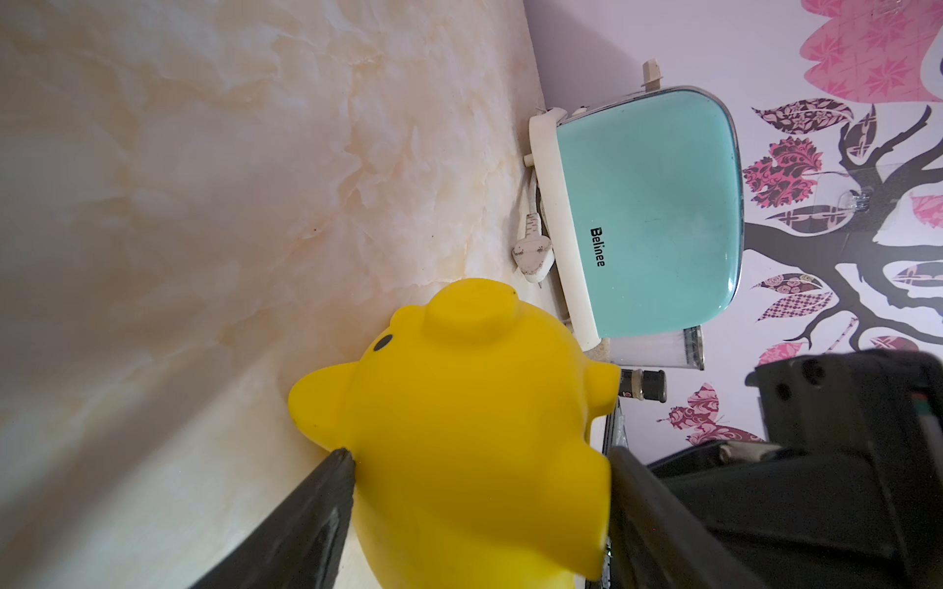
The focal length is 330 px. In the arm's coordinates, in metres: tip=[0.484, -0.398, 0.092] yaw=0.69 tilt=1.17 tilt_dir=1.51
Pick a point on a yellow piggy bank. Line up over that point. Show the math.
Yellow piggy bank: pixel (458, 387)
Going straight down, the gripper lands at: (475, 468)
Offset right in the image ≈ -0.006 m
Offset up in the image ≈ 0.022 m
Image right, in the arm's axes = (cos(yaw), sin(yaw)) = (cos(0.69), sin(0.69)) = (0.771, 0.637)
Image up, in the arm's axes = (-sin(yaw), cos(yaw)) = (-0.637, 0.771)
Move = offset right × image right + offset up × image up = -0.006 × (0.771, 0.637) + 0.022 × (-0.637, 0.771) = (-0.019, 0.013) m
Target = tip + move = (0.484, -0.398) + (-0.019, 0.013) = (0.465, -0.385) m
Distance to move = √((-0.019)² + 0.013²) = 0.023 m
Lined up already (within 0.02 m)? 0.023 ≥ 0.02, so no
